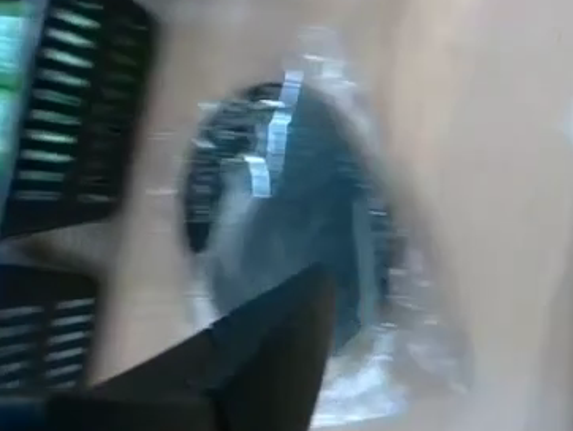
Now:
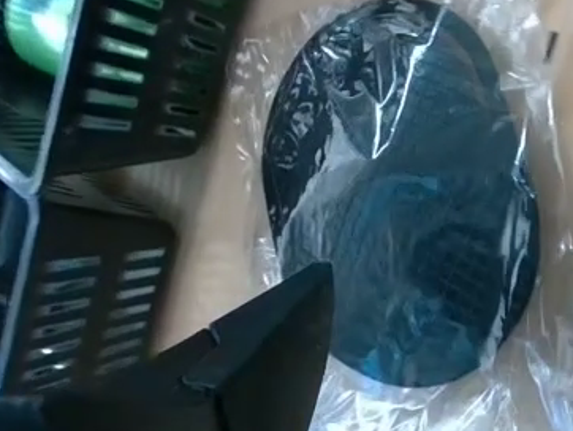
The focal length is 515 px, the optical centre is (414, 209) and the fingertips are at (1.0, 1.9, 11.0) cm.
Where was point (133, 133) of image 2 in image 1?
[62, 201]
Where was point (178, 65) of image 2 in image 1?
[96, 147]
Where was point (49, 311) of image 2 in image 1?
out of view
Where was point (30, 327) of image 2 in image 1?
out of view
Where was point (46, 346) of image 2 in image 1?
out of view
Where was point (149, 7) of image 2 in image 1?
[70, 105]
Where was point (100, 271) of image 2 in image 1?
[39, 319]
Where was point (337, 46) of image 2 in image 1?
[223, 127]
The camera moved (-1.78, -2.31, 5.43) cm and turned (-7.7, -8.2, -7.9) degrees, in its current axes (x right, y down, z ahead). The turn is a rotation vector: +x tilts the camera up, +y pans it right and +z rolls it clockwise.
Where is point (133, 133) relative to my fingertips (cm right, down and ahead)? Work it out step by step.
In image 1: (62, 201)
Lens distortion: small
Corrected for the turn = (62, 201) rotated by (7.7, 8.2, 7.9) degrees = (165, 94)
Shift in y = 94 - 133 = -39 px
Pixels from centre = 94 - 209 = -115 px
Depth = (focal length × move down - pixels from centre × move ahead) / shift = (515 × (-2.31) - (-115) × 5.43) / (-39) = (-1189.65 - (-624.45)) / (-39) = -565.2 / (-39) = 14.5 cm
Right of the camera = (x - centre x) × depth / focal length = (133 - 414) × 14.5 / 515 = -7.9 cm
Down from the camera = (y - centre y) × depth / focal length = (133 - 209) × 14.5 / 515 = -2.1 cm
From the fingertips = (right, down, depth) - fingertips = (-7.9, -2.1, 14.5) - (1.0, 1.9, 11.0) = (-8.9, -4.0, 3.5) cm
Between the fingers? no
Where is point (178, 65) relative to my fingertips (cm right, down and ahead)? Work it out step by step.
In image 1: (96, 147)
Lens distortion: small, but there's too little parallax to triangulate reliably
Depth ≈ 15.3 cm
Right of the camera = (x - centre x) × depth / focal length = (178 - 414) × 15.3 / 515 = -7.0 cm
Down from the camera = (y - centre y) × depth / focal length = (65 - 209) × 15.3 / 515 = -4.3 cm
From the fingertips = (right, down, depth) - fingertips = (-7.0, -4.3, 15.3) - (1.0, 1.9, 11.0) = (-8.0, -6.2, 4.3) cm
Between the fingers? no
